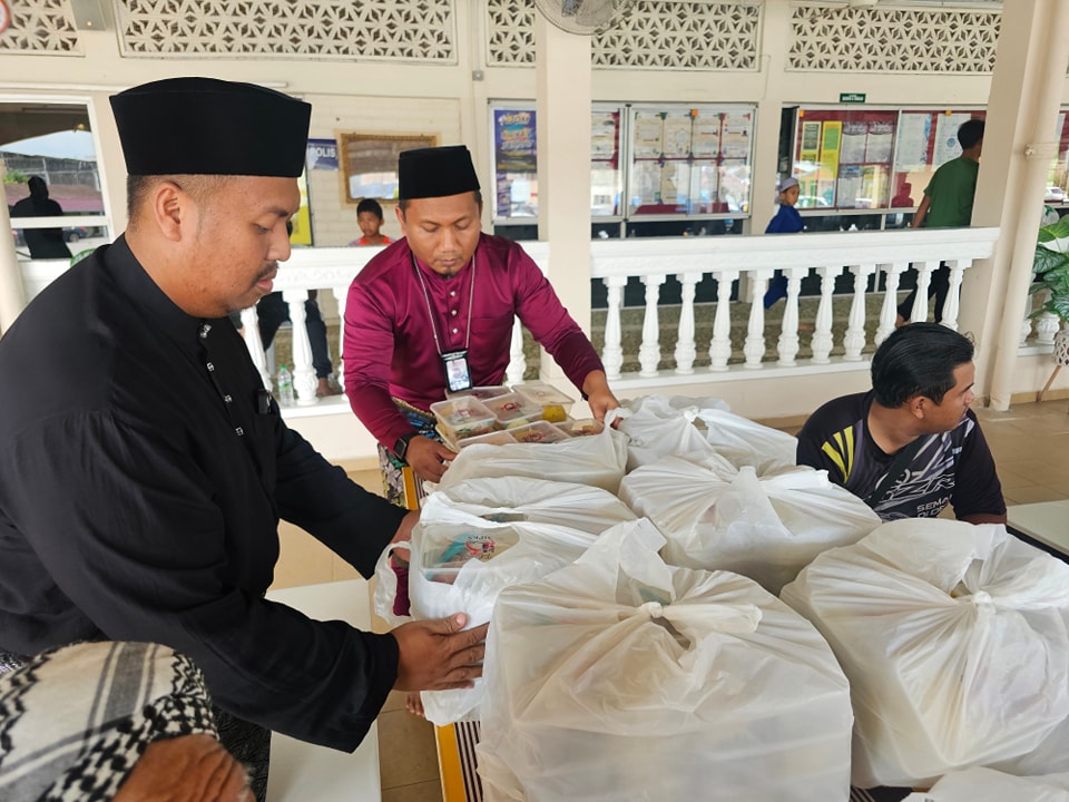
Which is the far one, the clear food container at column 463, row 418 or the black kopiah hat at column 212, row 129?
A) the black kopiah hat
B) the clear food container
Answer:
B
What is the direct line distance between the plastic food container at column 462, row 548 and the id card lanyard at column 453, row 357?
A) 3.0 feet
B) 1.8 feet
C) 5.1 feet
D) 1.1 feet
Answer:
A
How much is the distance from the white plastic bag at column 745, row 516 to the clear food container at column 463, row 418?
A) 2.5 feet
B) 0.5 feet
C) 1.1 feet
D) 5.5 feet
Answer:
A
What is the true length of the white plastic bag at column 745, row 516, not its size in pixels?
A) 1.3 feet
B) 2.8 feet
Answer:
A
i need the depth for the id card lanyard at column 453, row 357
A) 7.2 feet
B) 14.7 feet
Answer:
A
